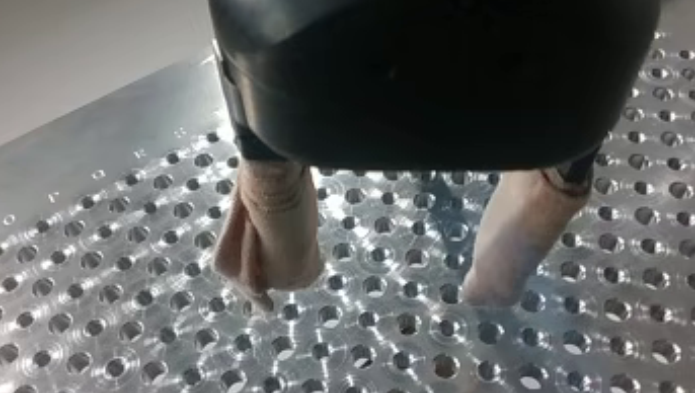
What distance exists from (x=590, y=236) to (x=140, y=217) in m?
0.181

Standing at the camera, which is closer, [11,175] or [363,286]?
[363,286]

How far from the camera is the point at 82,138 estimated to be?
0.964 ft

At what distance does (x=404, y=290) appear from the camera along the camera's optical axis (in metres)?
0.224

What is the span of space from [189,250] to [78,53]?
157mm

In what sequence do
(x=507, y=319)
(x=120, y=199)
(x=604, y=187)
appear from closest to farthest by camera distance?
(x=507, y=319) → (x=604, y=187) → (x=120, y=199)

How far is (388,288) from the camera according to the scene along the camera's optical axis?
0.226 m

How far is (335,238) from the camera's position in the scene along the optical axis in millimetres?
243

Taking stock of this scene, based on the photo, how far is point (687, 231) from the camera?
0.228 m

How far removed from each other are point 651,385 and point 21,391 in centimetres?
21.2

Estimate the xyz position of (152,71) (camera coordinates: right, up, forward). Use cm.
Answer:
(-10.0, 6.4, 32.4)

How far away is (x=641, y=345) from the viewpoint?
20.1cm

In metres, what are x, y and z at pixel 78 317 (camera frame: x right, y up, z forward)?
(-0.101, -0.045, 0.232)

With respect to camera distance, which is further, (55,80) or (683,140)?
(55,80)

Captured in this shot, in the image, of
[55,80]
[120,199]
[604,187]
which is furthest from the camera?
[55,80]

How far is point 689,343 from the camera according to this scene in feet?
0.656

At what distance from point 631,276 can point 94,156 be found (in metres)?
0.232

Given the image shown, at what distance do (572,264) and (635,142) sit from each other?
0.070 metres

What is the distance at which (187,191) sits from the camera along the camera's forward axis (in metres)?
0.267

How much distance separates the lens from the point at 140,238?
25.4 cm

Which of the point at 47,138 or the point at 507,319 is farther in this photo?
the point at 47,138

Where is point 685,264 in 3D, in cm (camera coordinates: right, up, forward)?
(12.2, -2.5, 21.9)
